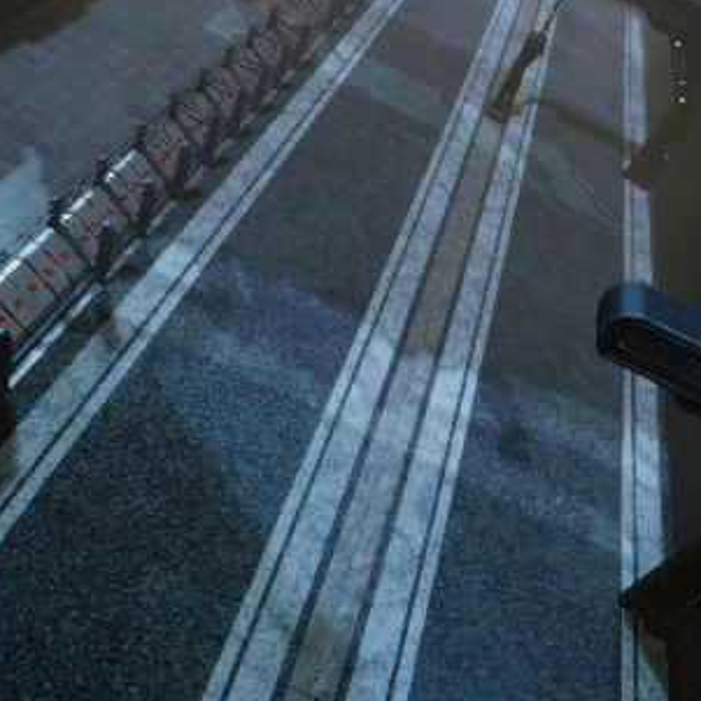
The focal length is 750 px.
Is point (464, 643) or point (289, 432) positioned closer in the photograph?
point (464, 643)

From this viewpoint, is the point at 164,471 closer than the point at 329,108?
Yes

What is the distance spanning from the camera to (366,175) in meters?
15.7

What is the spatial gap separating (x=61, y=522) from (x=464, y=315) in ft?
25.0

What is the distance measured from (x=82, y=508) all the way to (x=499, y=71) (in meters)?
17.0

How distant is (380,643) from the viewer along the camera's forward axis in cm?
994

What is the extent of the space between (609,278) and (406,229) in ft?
15.9

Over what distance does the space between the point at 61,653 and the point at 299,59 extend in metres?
13.2

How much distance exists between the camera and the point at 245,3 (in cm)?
1859

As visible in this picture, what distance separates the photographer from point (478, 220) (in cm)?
1606

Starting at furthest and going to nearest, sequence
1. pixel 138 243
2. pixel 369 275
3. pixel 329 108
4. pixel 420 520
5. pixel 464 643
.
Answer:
pixel 329 108, pixel 369 275, pixel 138 243, pixel 420 520, pixel 464 643

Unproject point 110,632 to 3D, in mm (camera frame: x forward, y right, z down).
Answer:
(9053, -2609, 2974)

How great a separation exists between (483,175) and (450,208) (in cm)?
182

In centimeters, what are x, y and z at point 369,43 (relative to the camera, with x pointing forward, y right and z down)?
(1945, 51, -854)

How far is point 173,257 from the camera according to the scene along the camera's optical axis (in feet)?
41.2

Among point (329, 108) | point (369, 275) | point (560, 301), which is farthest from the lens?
point (329, 108)

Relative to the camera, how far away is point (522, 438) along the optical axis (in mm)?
12654

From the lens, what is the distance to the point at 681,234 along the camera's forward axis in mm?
16547

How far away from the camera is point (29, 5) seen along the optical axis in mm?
15320

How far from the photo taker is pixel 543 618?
10857 millimetres

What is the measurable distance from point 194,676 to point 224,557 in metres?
1.33

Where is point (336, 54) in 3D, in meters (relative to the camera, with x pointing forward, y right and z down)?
(18.48, -0.37, -7.78)
